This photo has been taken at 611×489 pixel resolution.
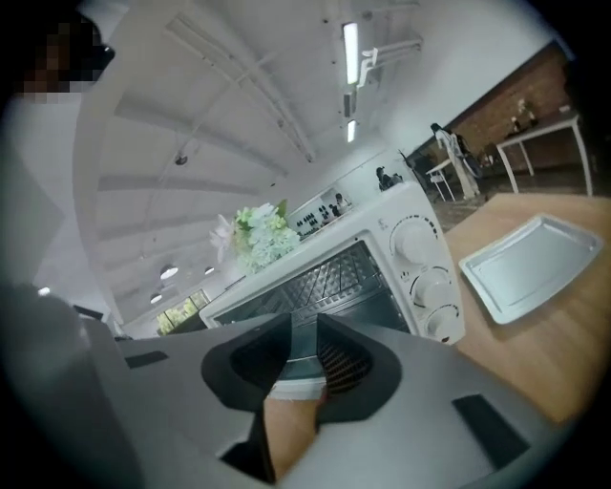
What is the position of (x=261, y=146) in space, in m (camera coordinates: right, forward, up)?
(-1.123, 3.311, 2.538)

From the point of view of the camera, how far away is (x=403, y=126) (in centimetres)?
287.0

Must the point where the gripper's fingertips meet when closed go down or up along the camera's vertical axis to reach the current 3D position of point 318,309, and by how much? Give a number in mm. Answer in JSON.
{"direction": "down", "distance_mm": 171}

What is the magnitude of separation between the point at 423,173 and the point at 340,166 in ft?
9.573

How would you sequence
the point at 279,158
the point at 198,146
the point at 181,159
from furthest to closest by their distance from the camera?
the point at 279,158 > the point at 198,146 > the point at 181,159

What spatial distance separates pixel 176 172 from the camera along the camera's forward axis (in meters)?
2.384

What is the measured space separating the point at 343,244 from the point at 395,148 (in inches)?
224.82

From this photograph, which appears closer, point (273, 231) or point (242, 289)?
point (242, 289)

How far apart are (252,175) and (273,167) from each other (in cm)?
75.5

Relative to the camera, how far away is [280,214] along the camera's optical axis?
0.239 m

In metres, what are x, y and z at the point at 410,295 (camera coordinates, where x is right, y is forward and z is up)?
(0.121, 0.137, -0.060)

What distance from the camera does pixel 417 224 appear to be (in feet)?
0.389

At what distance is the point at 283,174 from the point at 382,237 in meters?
5.981

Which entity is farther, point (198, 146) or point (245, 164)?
point (245, 164)

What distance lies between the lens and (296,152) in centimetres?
435.4

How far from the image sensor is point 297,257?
163mm

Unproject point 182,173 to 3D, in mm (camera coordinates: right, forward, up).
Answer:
(-2774, 2543, 1596)

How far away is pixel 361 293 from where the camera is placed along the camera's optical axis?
405mm

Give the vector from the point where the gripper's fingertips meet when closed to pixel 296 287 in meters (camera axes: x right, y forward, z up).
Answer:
(-0.017, 0.353, -0.092)

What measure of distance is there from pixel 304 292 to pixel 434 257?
1.284 ft

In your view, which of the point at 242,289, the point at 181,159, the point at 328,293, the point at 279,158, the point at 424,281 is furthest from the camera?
the point at 279,158

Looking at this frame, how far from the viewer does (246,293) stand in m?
0.194

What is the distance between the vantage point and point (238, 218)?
0.242 metres

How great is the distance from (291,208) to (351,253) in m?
5.856

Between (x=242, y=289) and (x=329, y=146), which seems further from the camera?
(x=329, y=146)

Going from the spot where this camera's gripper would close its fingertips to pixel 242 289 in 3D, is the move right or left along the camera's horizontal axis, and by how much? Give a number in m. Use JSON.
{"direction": "left", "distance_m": 0.081}

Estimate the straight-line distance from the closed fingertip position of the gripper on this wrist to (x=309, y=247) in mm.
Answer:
71
